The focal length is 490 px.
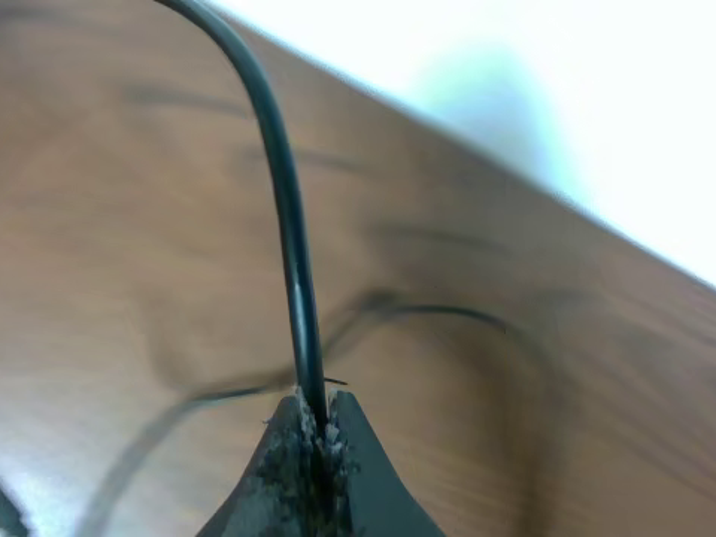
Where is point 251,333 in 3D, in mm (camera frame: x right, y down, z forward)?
(-71, 43, 315)

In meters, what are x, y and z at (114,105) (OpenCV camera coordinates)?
(-0.170, -0.114, 0.320)

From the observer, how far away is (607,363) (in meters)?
0.39

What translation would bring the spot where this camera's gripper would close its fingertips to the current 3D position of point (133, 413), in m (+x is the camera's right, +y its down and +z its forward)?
(-0.128, 0.055, 0.190)

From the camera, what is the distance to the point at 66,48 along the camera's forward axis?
0.32 meters

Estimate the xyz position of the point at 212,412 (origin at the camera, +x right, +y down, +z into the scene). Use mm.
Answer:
(-92, 91, 298)

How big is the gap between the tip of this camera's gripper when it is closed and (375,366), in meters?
0.24

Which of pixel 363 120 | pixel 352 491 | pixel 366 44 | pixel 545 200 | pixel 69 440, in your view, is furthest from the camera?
pixel 545 200

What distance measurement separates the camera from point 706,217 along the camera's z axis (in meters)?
0.36

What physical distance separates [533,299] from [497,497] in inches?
5.70

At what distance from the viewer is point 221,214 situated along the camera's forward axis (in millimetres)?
326

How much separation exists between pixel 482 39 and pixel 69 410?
1.106 ft

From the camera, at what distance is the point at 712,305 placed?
1.414ft

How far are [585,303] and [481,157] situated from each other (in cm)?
14.0

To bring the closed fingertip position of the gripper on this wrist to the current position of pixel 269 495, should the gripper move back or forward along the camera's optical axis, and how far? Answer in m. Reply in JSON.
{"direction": "back", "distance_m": 0.031}

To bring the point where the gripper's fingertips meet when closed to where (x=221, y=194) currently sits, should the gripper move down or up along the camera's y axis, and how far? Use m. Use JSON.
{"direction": "up", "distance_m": 0.086}

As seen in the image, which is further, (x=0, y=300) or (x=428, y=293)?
(x=428, y=293)

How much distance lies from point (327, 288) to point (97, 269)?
0.15 m

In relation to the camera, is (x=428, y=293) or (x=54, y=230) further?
(x=428, y=293)

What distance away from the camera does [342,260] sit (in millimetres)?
345

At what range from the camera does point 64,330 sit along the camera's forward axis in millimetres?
282

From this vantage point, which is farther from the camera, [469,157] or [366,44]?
[469,157]

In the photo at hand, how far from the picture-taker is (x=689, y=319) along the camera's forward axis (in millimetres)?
422

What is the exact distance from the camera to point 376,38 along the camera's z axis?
0.33 m

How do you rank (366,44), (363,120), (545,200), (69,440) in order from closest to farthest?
1. (69,440)
2. (366,44)
3. (363,120)
4. (545,200)

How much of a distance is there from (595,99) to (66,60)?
351 mm

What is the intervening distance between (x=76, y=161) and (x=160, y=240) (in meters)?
0.08
